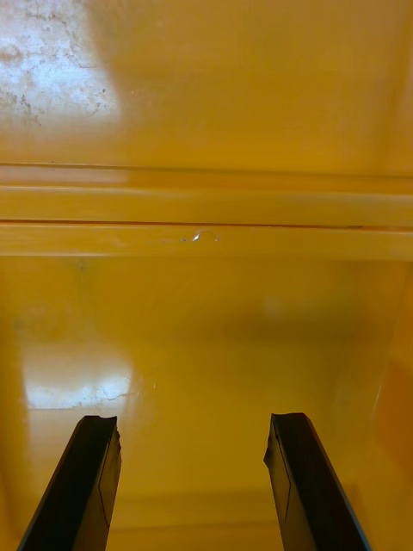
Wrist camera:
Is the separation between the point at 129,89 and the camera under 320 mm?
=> Yep
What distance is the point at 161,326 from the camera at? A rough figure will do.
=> 233 mm
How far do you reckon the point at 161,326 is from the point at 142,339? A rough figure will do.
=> 17 mm
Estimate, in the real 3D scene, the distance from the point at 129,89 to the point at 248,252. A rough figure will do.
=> 115 mm
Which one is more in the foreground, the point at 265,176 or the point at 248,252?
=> The point at 248,252
